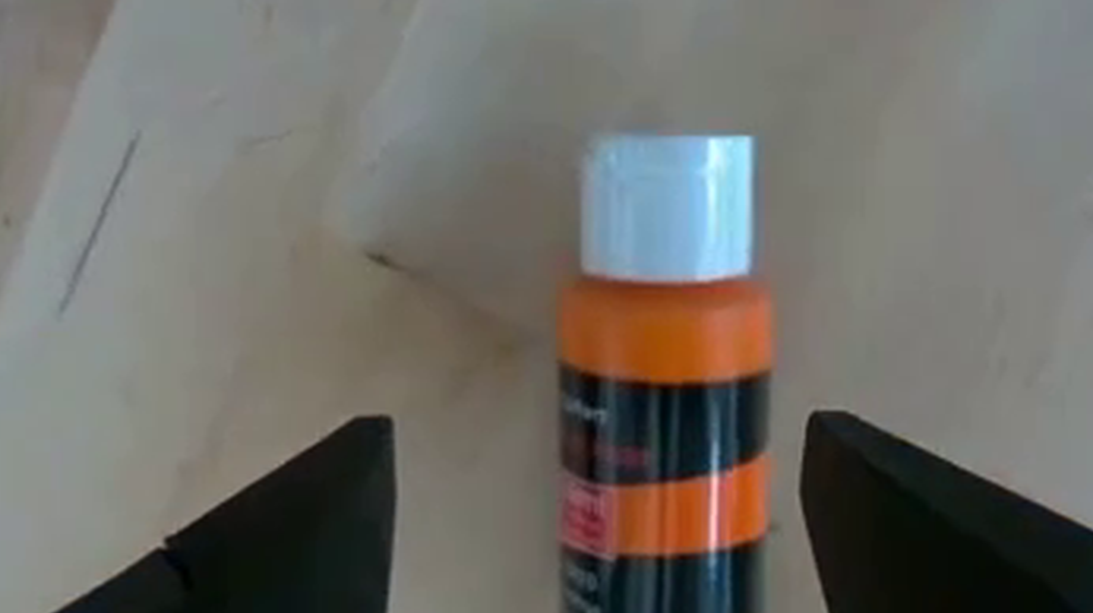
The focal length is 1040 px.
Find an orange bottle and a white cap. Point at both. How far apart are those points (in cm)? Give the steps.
Orange bottle: at (668, 349), depth ≈ 15.0 cm
White cap: at (668, 184), depth ≈ 14.8 cm
Offset in the image plane ≈ 2.4 cm
Depth offset = 15.0 - 14.8 = 0.2 cm
Total distance = sqrt(offset in the image plane^2 + depth offset^2) = sqrt(2.4^2 + 0.2^2) = 2.4 cm
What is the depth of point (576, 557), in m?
0.162
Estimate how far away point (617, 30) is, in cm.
17.2
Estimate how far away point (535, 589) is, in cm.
18.9
